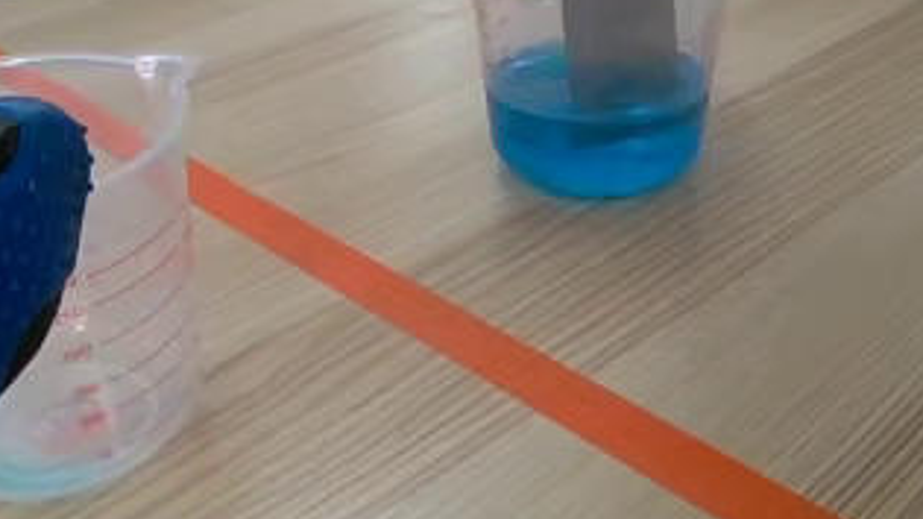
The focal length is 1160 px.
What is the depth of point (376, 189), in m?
0.409
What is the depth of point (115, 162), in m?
0.286
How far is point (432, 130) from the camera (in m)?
0.450
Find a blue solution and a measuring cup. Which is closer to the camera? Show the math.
Blue solution: pixel (622, 142), depth ~ 38.2 cm
Measuring cup: pixel (112, 382), depth ~ 25.8 cm
Compare the depths: 25.8 < 38.2
Closer: measuring cup
